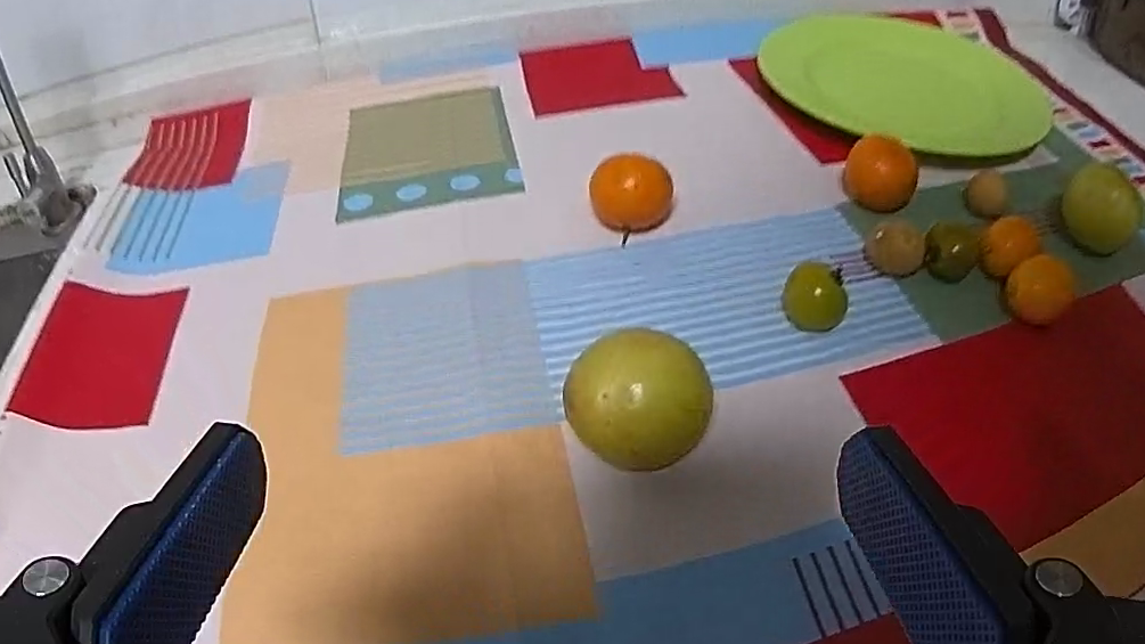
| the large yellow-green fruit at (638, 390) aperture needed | 5 cm |
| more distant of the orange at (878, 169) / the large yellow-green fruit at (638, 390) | The orange |
